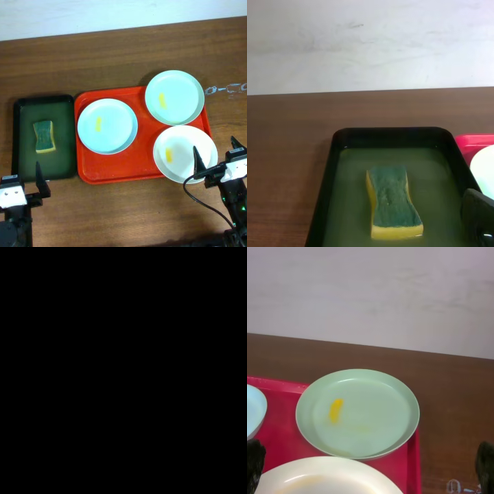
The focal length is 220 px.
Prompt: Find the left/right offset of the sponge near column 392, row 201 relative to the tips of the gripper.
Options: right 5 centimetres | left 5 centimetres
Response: right 5 centimetres

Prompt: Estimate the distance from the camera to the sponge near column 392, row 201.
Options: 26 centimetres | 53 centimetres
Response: 26 centimetres

